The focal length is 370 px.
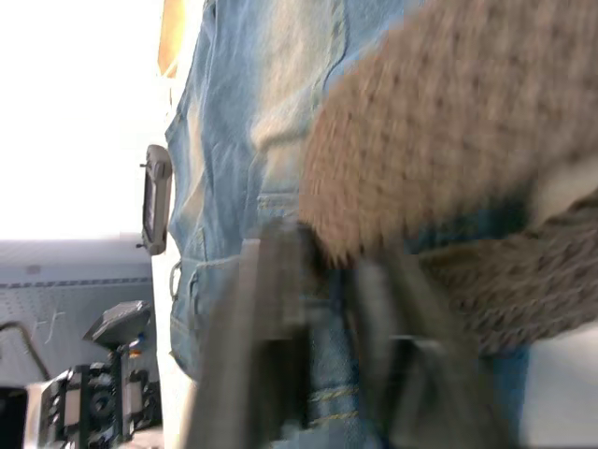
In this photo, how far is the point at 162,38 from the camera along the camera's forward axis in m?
0.539

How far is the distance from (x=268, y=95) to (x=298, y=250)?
19.0cm

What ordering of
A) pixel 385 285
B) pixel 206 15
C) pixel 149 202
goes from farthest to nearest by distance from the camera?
pixel 149 202 → pixel 206 15 → pixel 385 285

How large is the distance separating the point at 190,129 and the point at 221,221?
0.594 feet

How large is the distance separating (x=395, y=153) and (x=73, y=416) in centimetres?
26.4

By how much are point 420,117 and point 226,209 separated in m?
0.220

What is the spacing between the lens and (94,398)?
0.243 meters

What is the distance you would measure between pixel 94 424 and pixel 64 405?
23 mm

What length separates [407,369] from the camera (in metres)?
0.061

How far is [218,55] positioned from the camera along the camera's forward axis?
0.311m

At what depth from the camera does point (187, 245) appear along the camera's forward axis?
0.383m

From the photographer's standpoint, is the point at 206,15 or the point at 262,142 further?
the point at 206,15

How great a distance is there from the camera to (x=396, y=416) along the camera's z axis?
64mm

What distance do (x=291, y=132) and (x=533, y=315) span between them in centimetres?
14.8

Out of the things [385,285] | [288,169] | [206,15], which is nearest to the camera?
[385,285]

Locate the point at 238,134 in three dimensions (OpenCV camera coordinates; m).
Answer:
(-0.044, -0.064, 0.272)

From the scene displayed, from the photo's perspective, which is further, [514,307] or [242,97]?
[242,97]

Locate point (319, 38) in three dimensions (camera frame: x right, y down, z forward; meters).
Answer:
(0.011, -0.093, 0.189)

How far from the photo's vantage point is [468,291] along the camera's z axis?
7.9cm

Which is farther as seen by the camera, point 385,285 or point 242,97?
point 242,97

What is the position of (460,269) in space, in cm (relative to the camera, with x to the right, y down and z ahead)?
(3.4, 1.0, 7.7)

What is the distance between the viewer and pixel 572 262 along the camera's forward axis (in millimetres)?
75

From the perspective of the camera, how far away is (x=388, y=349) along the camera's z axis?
0.202 feet
